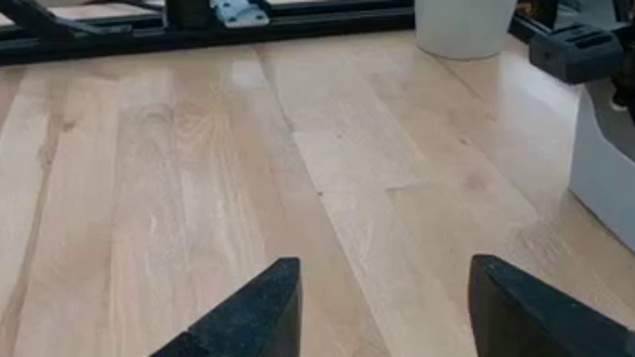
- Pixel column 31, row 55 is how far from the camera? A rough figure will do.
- 0.61 meters.
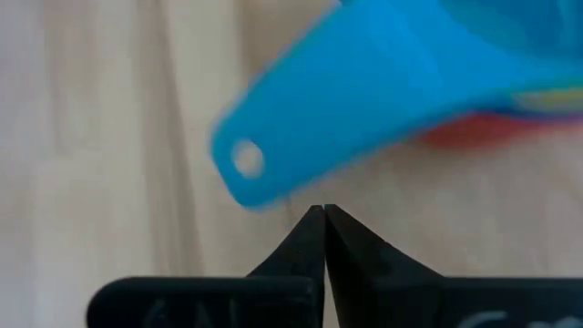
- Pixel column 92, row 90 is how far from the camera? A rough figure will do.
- 0.17 meters.
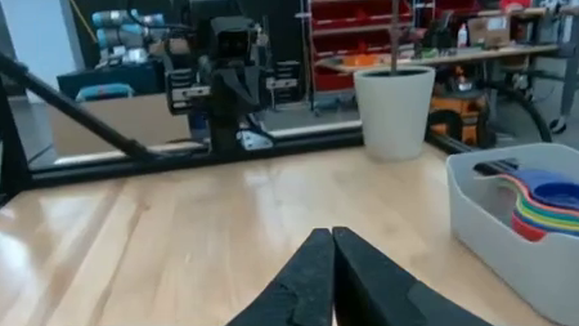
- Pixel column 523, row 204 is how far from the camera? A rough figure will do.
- 0.37 meters.
